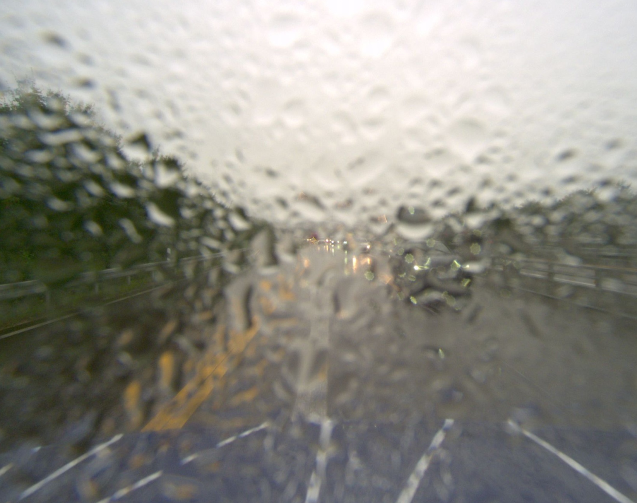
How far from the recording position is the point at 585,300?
22.8ft

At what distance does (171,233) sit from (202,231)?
314 inches

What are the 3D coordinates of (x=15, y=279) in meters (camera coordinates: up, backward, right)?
(-0.87, -11.57, -9.59)

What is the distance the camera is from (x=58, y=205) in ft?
46.1

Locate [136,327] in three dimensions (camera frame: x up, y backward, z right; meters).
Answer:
(-1.54, -7.29, -3.66)

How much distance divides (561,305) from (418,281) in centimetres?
351

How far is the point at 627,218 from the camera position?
142 feet

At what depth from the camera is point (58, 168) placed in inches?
567

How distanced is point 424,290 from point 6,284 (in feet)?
41.6

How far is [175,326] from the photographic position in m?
7.28

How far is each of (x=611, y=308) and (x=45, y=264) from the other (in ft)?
55.6

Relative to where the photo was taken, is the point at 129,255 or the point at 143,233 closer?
the point at 129,255

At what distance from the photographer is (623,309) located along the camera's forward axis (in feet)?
20.0

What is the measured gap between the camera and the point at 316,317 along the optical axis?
7.51m

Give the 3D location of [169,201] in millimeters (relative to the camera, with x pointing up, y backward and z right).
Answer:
(3837, -27277, -11309)

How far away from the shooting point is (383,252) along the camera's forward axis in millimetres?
33485

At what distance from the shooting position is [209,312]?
28.4ft

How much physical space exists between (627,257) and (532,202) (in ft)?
190

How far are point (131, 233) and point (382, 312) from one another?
1591 centimetres

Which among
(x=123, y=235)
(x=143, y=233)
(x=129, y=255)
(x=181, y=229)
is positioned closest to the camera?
(x=123, y=235)

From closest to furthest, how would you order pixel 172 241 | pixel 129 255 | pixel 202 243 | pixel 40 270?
pixel 40 270, pixel 129 255, pixel 172 241, pixel 202 243

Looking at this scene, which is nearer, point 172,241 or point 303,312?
point 303,312

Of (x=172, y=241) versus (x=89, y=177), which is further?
(x=172, y=241)
